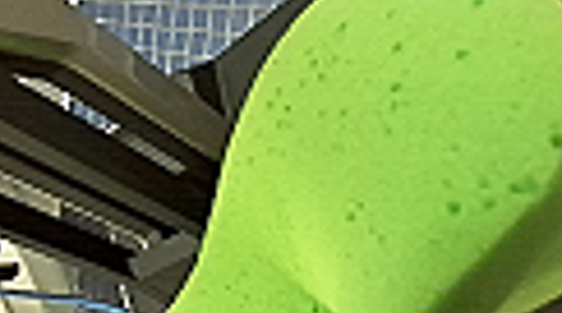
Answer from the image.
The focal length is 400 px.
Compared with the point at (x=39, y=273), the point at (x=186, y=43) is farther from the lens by three hundred fifty-two millimetres.
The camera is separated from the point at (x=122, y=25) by one thousand eighteen millimetres.
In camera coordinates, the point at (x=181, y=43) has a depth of nine hundred sixteen millimetres.
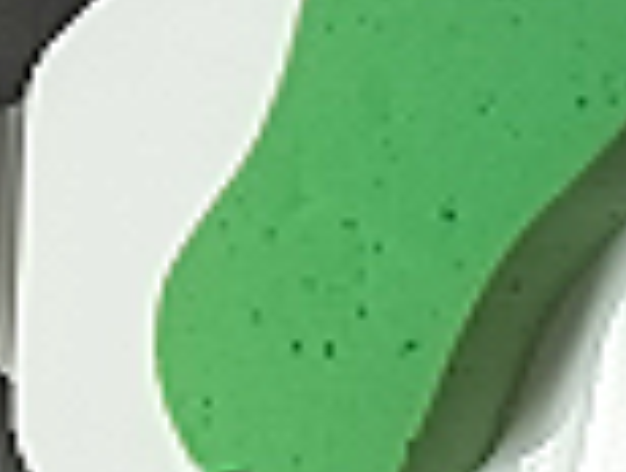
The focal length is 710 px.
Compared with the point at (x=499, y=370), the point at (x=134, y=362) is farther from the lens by one hundred eighty-six millimetres.
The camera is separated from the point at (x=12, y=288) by five hundred eighty-two millimetres.
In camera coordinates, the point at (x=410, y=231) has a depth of one hundred ninety-seven millimetres.
